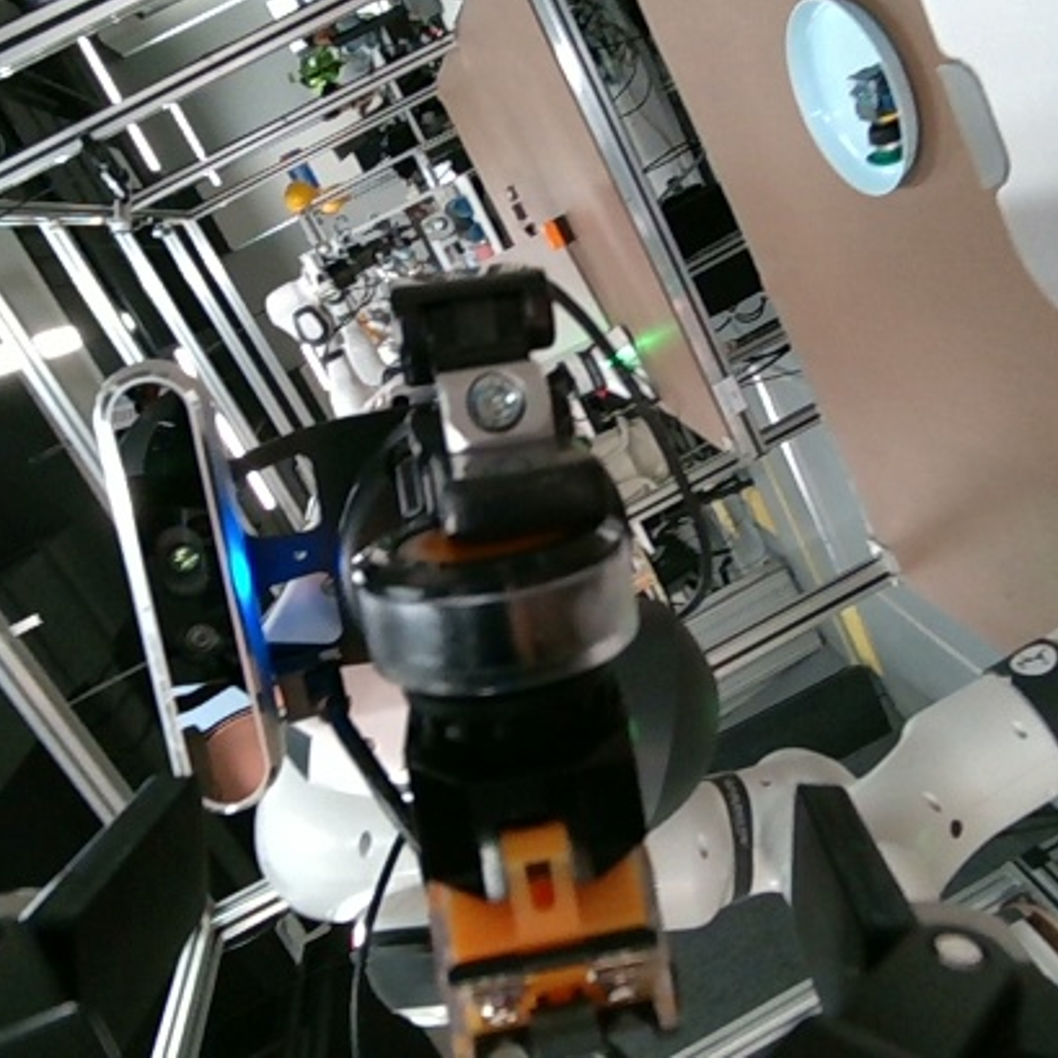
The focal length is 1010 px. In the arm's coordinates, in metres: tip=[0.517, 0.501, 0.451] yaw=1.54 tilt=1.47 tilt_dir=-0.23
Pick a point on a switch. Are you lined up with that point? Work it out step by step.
Switch: pixel (526, 919)
Where the gripper would land, going straight down: right of the picture
Gap right in the picture ≈ 0.014 m, ignoring height (the point only appears left of the landing spot because of the viewpoint)
Gap up in the picture ≈ 0.015 m
Picture right, in the arm's axes = (cos(yaw), sin(yaw)) = (cos(1.54), sin(1.54)) = (0.031, 1.000)
Picture up, in the arm's axes = (-sin(yaw), cos(yaw)) = (-1.000, 0.031)
Move = gap right × picture right + gap up × picture up = 0.014 × (0.031, 1.000) + 0.015 × (-1.000, 0.031) = (-0.015, 0.014) m
Target = tip + move = (0.517, 0.501) + (-0.015, 0.014) = (0.502, 0.515) m
Distance to move = √((-0.015)² + 0.014²) = 0.021 m
Lined up (within 0.02 m)? 0.021 ≥ 0.02, so no
